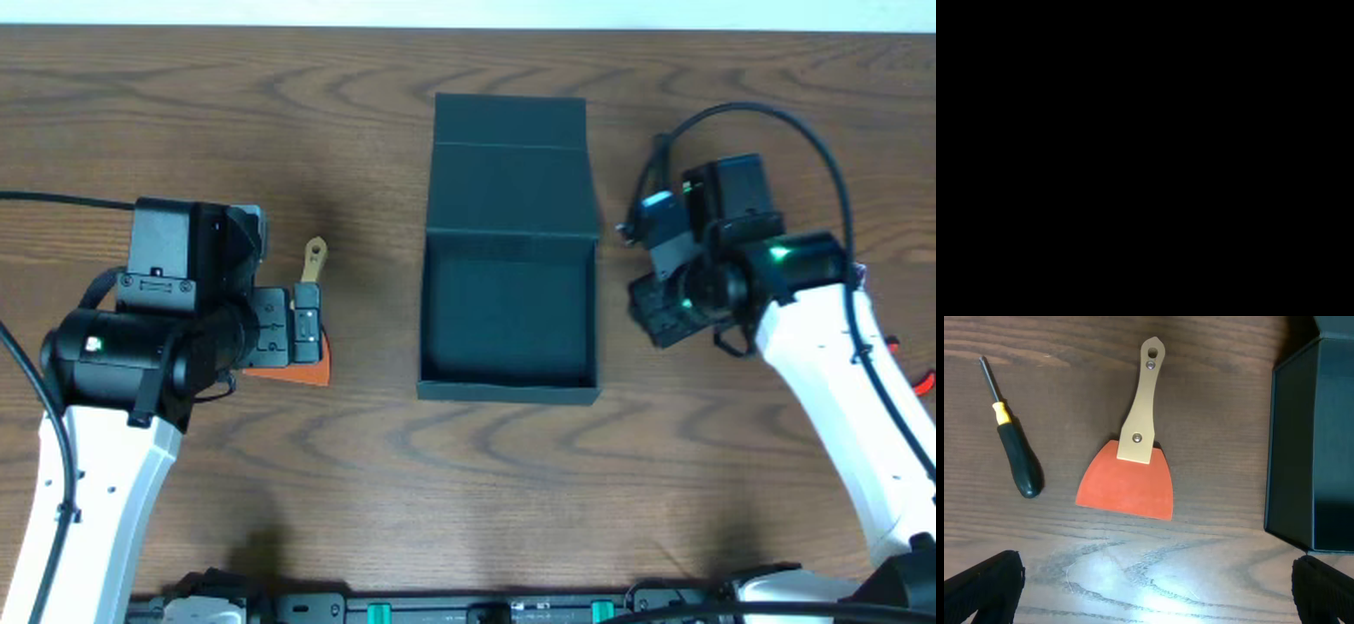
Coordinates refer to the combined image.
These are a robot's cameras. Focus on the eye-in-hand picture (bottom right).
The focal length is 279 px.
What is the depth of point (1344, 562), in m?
0.314
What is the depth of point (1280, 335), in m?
0.307
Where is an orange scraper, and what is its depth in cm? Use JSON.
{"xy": [1132, 470], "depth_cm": 27.8}
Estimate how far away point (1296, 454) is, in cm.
25.2
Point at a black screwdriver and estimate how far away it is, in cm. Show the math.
Pixel: (1012, 445)
Endpoints: (997, 430), (1020, 422)
Apparent size = sqrt((1020 - 997)^2 + (430 - 422)^2) = 24 px
Actual size: about 2.3 cm
Distance = focal length * actual size / apparent size = 279 * 2.3 / 24 = 26.7 cm
